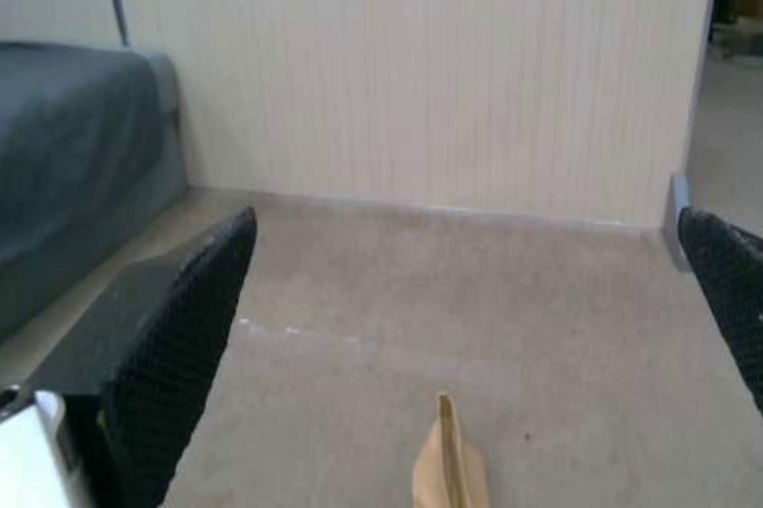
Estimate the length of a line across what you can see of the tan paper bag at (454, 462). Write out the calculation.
Physical size ≈ 9.0 cm
Edges: (416, 462), (484, 462)
Size in pixels = 484 − 416 = 68 px
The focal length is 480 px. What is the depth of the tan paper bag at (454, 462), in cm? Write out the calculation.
Distance from the camera = focal length × physical size ÷ size in pixels = 480 × 9.0 ÷ 68 = 63.5 cm
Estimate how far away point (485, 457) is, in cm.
66.8
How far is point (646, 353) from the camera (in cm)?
81.8
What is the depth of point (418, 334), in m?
0.87
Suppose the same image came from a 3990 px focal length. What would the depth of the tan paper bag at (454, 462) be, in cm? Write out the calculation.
Distance from the camera = focal length × physical size ÷ size in pixels = 3990 × 9.0 ÷ 68 = 528.1 cm
